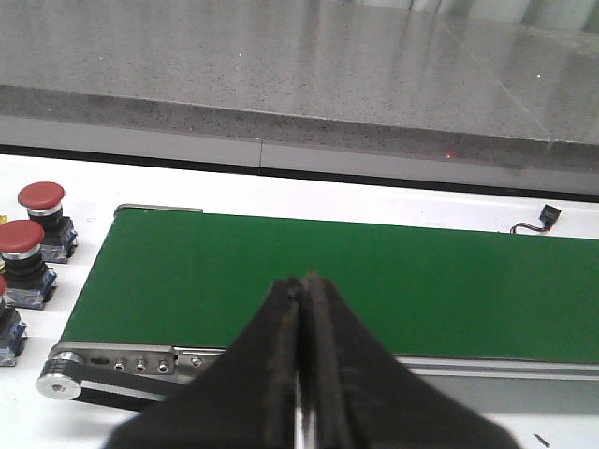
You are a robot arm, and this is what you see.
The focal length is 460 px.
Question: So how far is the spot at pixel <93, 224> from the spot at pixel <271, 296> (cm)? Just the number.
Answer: 46

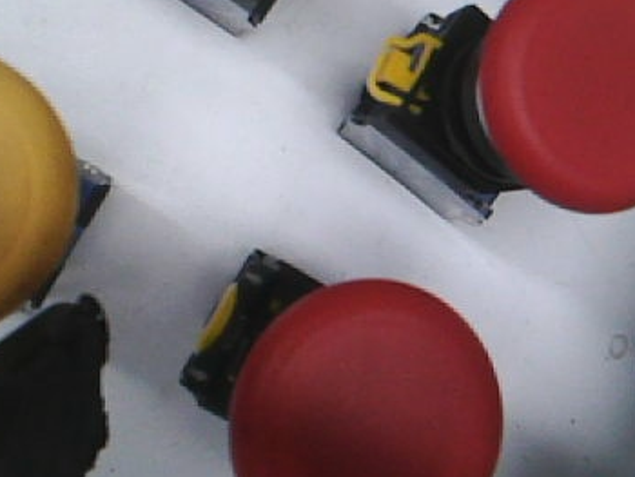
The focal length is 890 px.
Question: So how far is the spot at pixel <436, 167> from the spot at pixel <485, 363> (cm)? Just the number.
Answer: 5

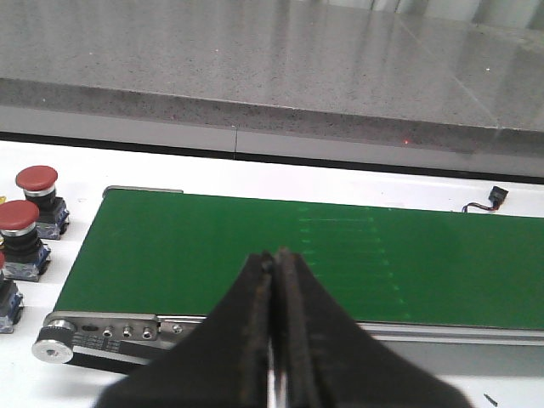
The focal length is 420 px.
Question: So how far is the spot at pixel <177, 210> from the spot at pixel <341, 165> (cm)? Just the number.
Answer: 31

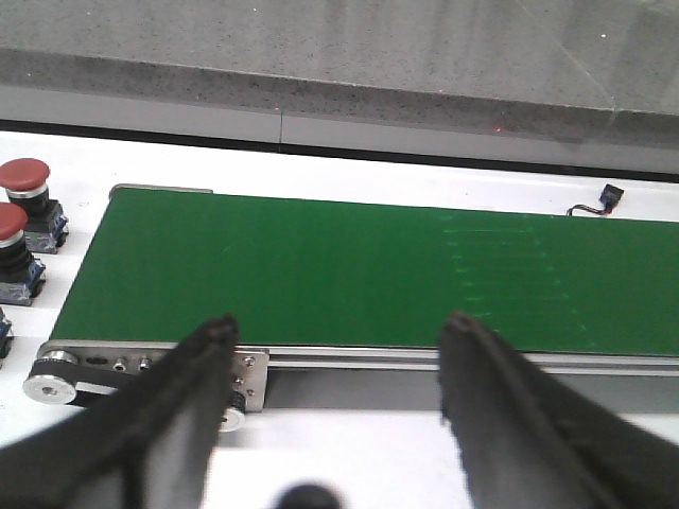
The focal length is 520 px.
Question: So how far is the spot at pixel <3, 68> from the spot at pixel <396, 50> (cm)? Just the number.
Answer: 43

